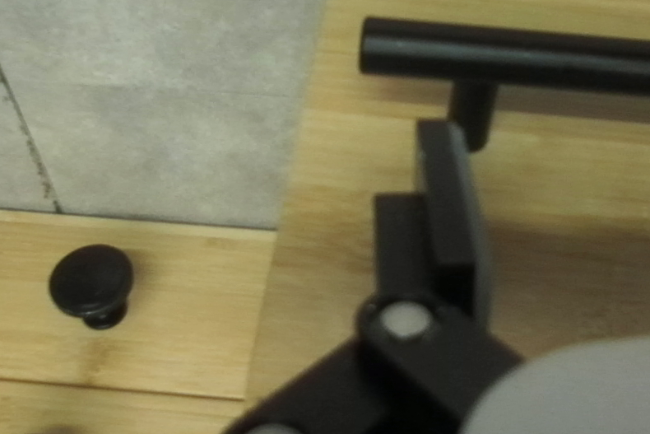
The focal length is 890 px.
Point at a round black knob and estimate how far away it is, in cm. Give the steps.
Position in the image: (93, 273)
Opposite edges: (82, 319), (100, 245)
Span in the image = sqrt((100 - 82)^2 + (319 - 245)^2) = 76 px
Real span ≈ 3.0 cm
Distance from the camera = focal length * real span / span in the image = 890 * 3.0 / 76 = 35.1 cm
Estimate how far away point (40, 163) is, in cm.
36.2
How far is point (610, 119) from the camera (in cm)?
21.4
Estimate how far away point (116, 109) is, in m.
0.33
